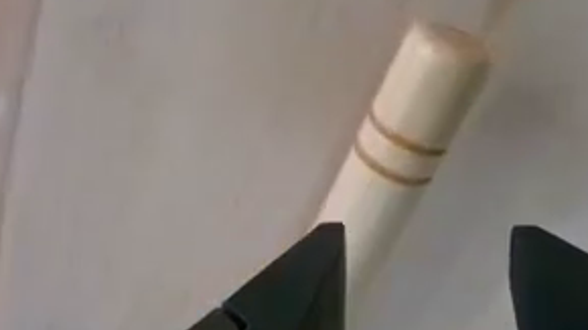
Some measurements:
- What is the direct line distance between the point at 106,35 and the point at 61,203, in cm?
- approximately 4.3 centimetres
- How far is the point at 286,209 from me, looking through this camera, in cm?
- approximately 15.4 centimetres
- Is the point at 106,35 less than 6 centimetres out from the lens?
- no
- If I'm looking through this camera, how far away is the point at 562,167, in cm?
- approximately 13.9 centimetres
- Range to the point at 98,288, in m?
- approximately 0.169 metres
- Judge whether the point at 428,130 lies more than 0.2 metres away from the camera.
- no
